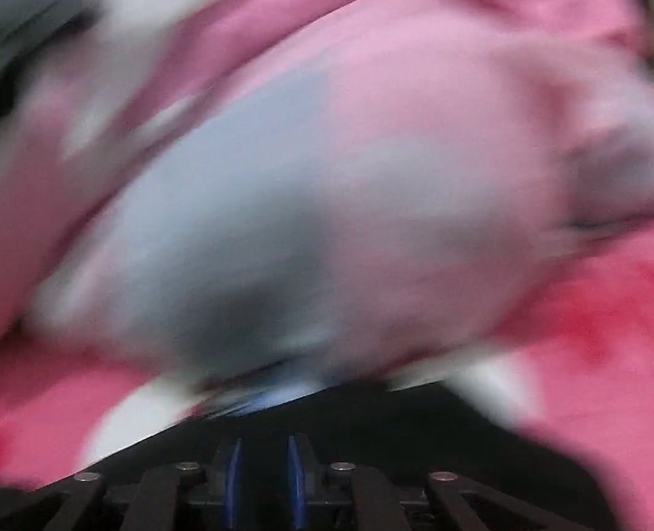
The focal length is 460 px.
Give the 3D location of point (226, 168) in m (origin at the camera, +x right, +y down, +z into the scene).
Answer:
(-0.042, -0.043, 0.195)

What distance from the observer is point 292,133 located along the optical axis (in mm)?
190

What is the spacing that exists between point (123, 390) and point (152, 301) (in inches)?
2.86

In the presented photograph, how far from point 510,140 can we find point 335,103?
0.252ft

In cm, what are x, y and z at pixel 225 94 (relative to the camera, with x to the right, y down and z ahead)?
(-4.9, -8.8, 22.3)

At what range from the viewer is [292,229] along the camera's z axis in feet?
0.626

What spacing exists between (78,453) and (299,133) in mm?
201

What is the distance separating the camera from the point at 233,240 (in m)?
0.196

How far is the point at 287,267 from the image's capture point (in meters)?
0.196

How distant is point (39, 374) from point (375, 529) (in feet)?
0.970

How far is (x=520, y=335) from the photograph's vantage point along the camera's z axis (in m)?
0.219

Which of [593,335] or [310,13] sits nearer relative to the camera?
[593,335]

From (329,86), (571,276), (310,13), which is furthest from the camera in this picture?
(310,13)

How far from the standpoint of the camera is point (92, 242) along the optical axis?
236 mm

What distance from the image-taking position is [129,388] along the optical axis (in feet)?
0.807

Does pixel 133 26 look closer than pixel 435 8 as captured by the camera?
No

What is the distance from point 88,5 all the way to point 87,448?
10.20 inches

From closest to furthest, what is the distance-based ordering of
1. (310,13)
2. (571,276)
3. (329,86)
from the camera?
1. (329,86)
2. (571,276)
3. (310,13)

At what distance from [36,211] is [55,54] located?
102 mm

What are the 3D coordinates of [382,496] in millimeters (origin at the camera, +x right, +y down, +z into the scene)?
(12, 44, 81)

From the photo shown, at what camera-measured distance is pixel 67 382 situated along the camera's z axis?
0.858 ft

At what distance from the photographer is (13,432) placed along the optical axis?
0.234 meters

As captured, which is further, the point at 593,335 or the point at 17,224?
the point at 17,224
